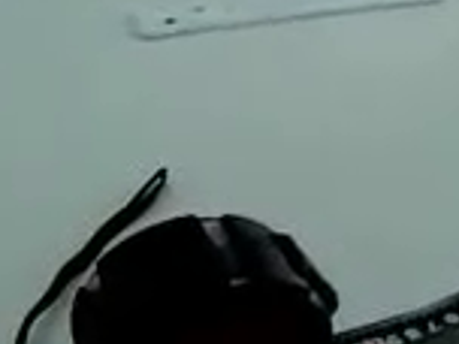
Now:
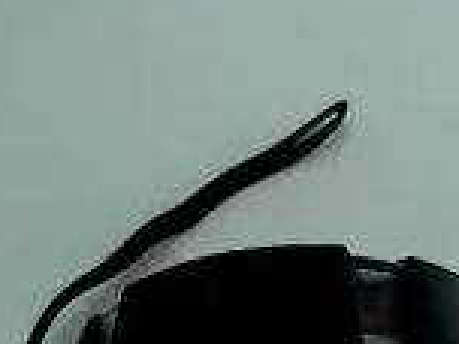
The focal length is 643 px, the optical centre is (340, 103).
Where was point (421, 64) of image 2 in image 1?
[211, 135]
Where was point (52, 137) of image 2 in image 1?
out of view
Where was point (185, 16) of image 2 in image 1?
[32, 133]
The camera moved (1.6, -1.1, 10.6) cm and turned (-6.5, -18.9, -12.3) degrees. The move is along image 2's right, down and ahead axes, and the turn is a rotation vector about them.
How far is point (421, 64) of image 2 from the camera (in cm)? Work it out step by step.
Match in image 1: (211, 135)
Lens distortion: small
Without the rotation = (211, 135) rotated by (6.5, 18.9, 12.3) degrees = (428, 57)
Parallax in x = 428 - 421 = 7 px, too small to triangulate
Depth ≈ 27.5 cm
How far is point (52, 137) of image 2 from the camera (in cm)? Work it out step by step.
Match in image 1: out of view, so can't triangulate
Depth ≈ 22.3 cm
